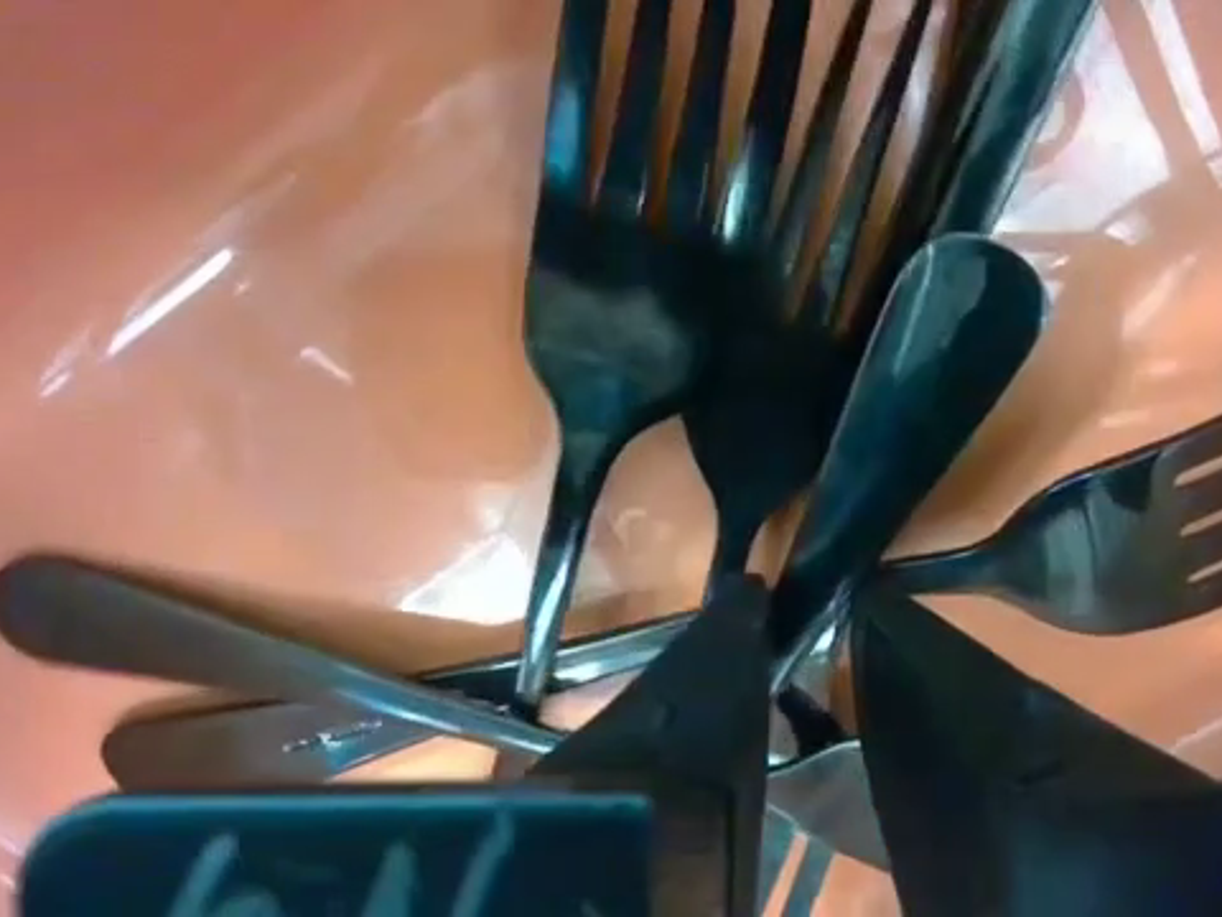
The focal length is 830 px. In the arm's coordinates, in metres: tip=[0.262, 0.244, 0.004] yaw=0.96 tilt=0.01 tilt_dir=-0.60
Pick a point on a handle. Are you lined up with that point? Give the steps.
Handle: at (80, 615)
Spot straight below the gripper: (811, 611)
Gap right in the image ≈ -0.103 m
Gap up in the image ≈ -0.004 m
Image right, in the arm's axes = (cos(yaw), sin(yaw)) = (cos(0.96), sin(0.96)) = (0.574, 0.819)
Image up, in the arm's axes = (-sin(yaw), cos(yaw)) = (-0.819, 0.574)
Move = gap right × image right + gap up × image up = -0.103 × (0.574, 0.819) + (-0.004) × (-0.819, 0.574) = (-0.056, -0.087) m
New position = tip + move = (0.262, 0.244) + (-0.056, -0.087) = (0.206, 0.157) m
Distance to move = √((-0.056)² + (-0.087)²) = 0.103 m
Lined up (within 0.02 m)? 0.103 ≥ 0.02, so no
